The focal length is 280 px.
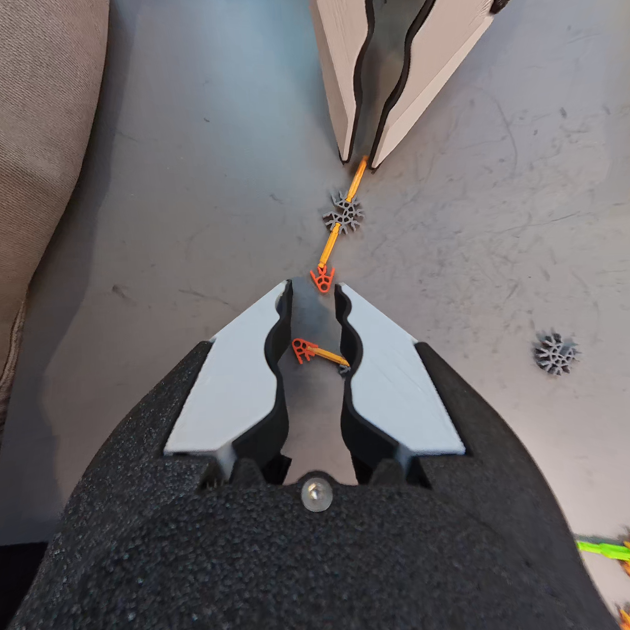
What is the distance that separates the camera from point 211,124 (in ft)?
0.503

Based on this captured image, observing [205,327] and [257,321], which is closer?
[257,321]

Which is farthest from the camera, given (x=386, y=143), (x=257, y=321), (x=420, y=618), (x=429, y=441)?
(x=386, y=143)

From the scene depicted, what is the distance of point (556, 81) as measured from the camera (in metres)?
0.145

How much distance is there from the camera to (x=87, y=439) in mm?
167

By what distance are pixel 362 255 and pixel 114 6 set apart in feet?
0.619

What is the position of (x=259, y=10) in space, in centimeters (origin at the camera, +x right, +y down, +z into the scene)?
(-2.9, -16.2, 14.8)

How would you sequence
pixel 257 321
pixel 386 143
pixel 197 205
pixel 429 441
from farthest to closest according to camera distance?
1. pixel 197 205
2. pixel 386 143
3. pixel 257 321
4. pixel 429 441

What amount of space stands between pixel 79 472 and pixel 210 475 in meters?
0.173

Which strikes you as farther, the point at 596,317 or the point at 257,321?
the point at 596,317

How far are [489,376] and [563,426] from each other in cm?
5.1

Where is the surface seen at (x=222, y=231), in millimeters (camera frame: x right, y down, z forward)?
(-52, -47, 157)

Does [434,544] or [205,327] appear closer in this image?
[434,544]

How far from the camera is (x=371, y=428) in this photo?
2.66 inches

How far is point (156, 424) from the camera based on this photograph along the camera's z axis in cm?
6.8

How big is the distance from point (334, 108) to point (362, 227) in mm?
56

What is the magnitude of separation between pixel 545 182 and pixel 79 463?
1.021 feet

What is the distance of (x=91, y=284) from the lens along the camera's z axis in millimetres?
161

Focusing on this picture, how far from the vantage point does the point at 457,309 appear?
155 mm

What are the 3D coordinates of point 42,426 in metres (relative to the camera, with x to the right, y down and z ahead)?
(-0.163, 0.067, 0.168)

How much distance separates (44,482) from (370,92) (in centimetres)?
29.5

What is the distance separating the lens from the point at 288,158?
15.3 cm

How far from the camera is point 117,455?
0.062 meters
